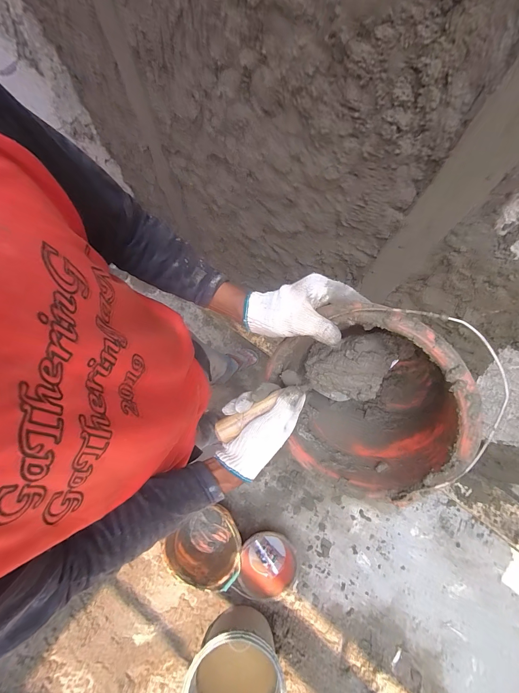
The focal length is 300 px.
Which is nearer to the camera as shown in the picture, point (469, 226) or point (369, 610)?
point (469, 226)

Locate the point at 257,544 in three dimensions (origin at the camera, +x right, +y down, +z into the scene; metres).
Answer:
(-0.005, 0.830, 1.203)

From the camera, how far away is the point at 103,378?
0.297 m

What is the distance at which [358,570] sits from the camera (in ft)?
3.904

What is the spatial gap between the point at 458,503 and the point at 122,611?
4.869ft

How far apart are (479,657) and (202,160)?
6.754 ft

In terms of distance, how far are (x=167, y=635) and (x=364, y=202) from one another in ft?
5.383

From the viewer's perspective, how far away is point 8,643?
0.884ft

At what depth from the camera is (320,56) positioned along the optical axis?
53.3 cm

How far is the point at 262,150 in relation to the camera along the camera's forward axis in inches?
30.48

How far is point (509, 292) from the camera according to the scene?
60.7 cm

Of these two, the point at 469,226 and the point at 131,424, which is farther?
the point at 469,226

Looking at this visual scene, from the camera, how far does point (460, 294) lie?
2.282ft

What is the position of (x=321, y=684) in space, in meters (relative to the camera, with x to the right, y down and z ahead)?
(0.227, 1.226, 0.997)

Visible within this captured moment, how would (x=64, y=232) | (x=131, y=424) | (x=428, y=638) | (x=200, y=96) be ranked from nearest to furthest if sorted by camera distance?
(x=64, y=232) < (x=131, y=424) < (x=200, y=96) < (x=428, y=638)

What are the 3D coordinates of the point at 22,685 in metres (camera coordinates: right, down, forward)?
(-0.868, 1.248, 1.071)

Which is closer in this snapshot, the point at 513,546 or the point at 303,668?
the point at 303,668

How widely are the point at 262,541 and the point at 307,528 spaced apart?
0.206 metres

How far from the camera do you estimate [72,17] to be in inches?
33.01

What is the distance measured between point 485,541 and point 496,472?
0.302 metres

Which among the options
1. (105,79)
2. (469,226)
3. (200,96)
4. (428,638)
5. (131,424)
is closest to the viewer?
(131,424)

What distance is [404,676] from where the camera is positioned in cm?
103.4

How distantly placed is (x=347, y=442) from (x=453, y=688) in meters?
1.369
